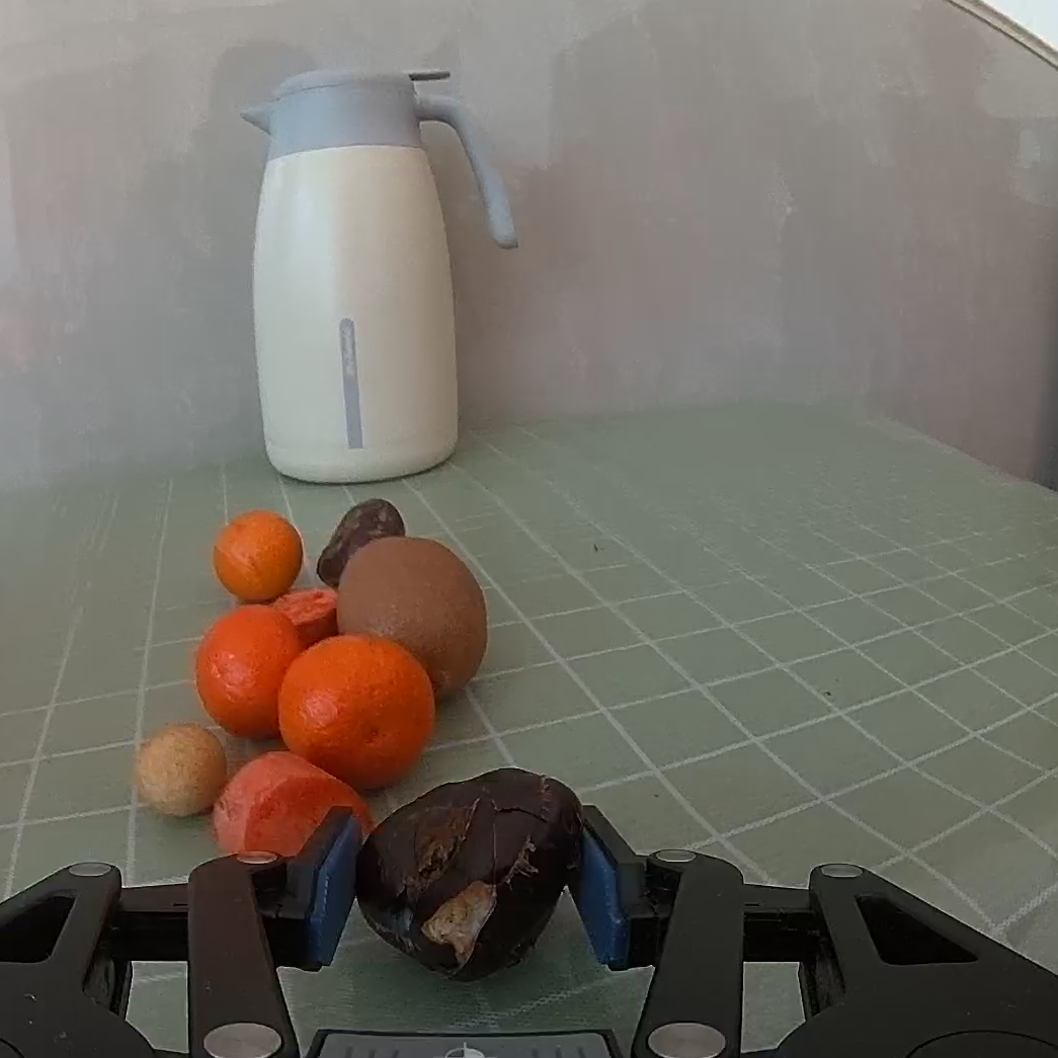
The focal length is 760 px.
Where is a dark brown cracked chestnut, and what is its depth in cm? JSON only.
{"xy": [472, 870], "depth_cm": 12.8}
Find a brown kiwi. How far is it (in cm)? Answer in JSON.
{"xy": [413, 612], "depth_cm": 22.7}
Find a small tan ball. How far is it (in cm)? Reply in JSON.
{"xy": [180, 768], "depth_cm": 18.8}
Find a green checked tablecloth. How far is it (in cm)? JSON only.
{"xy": [821, 652], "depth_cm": 26.6}
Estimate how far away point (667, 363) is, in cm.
61.2
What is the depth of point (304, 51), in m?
0.42
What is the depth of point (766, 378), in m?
0.65
